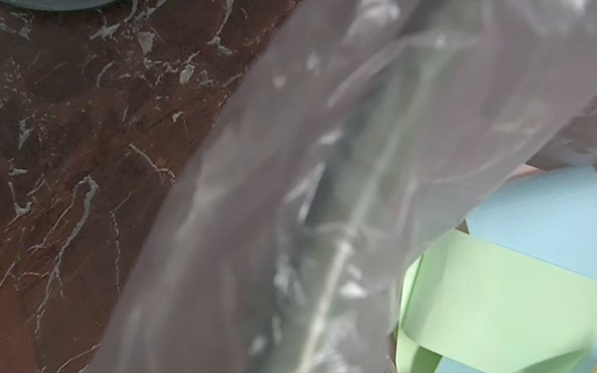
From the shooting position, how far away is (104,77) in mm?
321

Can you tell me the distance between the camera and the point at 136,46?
326 millimetres

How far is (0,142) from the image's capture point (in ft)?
1.01

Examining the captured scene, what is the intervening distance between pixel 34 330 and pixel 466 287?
244mm

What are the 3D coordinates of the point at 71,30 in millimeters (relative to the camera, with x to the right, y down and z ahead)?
(-144, -91, 321)

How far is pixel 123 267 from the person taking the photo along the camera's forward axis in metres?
0.31

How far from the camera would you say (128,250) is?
31.1 cm

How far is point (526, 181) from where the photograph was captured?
0.744 feet

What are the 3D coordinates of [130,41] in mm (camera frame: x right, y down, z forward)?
(-108, -85, 326)

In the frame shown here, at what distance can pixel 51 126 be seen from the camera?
0.31m

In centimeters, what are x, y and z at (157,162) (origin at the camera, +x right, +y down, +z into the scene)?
(-9.0, -1.3, 32.0)

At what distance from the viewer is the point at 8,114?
0.31 metres

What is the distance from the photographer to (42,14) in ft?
1.05
